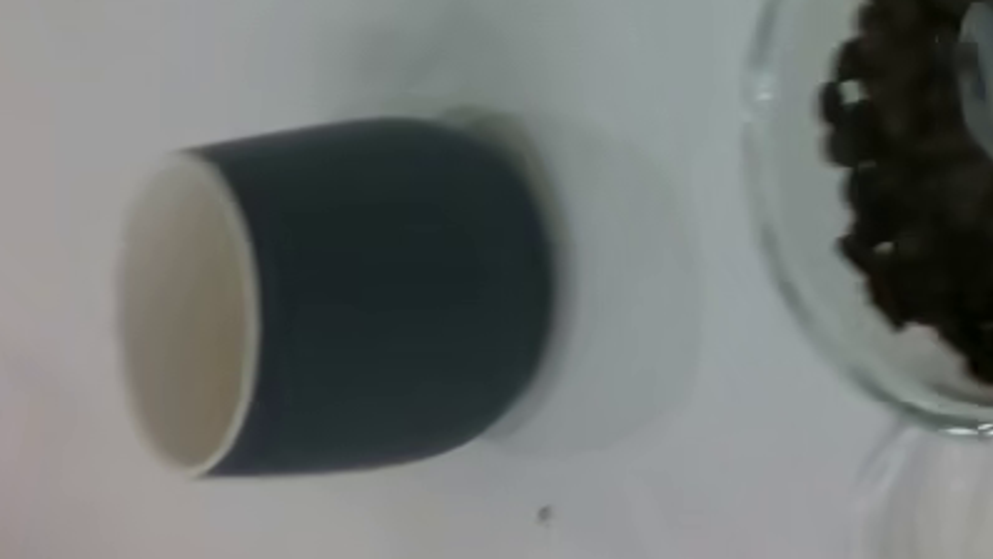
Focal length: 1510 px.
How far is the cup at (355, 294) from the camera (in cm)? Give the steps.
Actual size ≈ 11.4 cm
Endpoints: (118, 321), (551, 273)
Size in pixels = sqrt((551 - 118)^2 + (321 - 273)^2) = 436 px
Distance = focal length * actual size / size in pixels = 1510 * 11.4 / 436 = 39.5 cm
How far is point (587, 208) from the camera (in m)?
0.40
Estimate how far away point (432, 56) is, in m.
0.46
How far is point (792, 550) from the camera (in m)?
0.35
